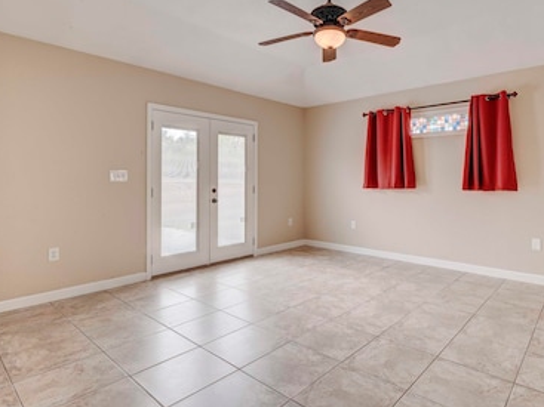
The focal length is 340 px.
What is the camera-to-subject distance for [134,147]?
441 centimetres

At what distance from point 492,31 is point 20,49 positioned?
467 centimetres

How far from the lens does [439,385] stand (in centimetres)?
188

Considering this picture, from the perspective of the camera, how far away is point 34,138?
3818 mm

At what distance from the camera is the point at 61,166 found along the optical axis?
13.0ft

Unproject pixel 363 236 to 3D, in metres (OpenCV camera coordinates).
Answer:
(1.56, 0.54, 5.36)

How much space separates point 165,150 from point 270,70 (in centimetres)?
178

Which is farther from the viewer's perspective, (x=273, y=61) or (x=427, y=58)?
(x=273, y=61)

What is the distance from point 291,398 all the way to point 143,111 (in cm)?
372

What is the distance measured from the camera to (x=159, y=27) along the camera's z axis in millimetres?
3771

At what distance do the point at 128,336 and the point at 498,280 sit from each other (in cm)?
393

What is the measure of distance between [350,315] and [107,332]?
6.57 ft

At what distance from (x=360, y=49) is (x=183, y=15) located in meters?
2.07

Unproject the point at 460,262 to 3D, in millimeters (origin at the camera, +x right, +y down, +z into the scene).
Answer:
(2548, 801, 4147)

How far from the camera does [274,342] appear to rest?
2.61 metres

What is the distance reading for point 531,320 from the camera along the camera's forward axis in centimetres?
259

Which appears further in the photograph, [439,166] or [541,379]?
[439,166]

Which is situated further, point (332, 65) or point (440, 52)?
point (332, 65)

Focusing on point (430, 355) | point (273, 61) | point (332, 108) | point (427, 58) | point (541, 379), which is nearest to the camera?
point (541, 379)

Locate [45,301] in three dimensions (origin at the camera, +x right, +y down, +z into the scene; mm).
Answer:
(-2155, 969, 3875)

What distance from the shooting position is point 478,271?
3971mm

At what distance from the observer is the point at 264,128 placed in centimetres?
568

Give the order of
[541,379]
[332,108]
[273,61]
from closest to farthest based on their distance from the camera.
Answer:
1. [541,379]
2. [273,61]
3. [332,108]
